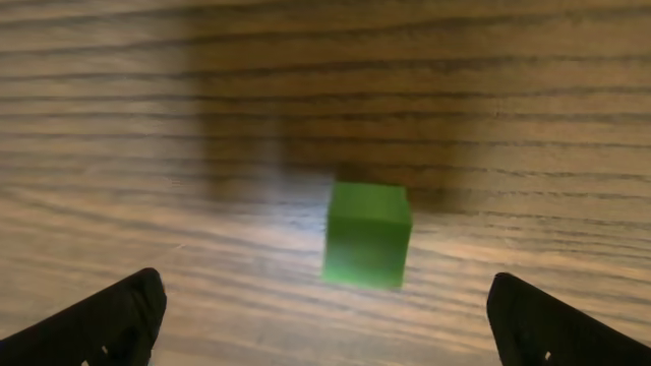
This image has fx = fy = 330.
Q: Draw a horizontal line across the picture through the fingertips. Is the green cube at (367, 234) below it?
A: No.
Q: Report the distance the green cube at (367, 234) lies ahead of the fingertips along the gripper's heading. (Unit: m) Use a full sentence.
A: Measured along the approach axis, the fingertips are short of the green cube at (367, 234) by 0.012 metres.
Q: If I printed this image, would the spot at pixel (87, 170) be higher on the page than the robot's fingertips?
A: Yes.
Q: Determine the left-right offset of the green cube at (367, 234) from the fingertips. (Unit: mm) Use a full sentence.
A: The lateral offset of the green cube at (367, 234) from the gripper fingertips is 13 millimetres to the right.
